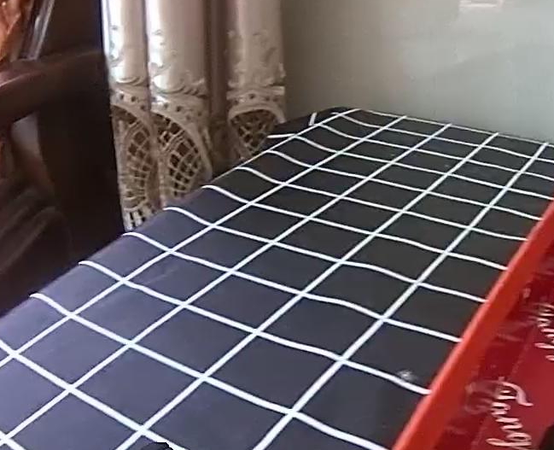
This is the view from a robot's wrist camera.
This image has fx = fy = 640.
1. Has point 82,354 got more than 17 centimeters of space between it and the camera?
yes
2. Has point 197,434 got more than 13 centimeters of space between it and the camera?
yes
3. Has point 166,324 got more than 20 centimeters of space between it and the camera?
yes
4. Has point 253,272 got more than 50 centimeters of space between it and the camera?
no
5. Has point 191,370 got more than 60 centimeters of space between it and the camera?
no
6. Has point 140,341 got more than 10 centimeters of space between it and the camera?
yes
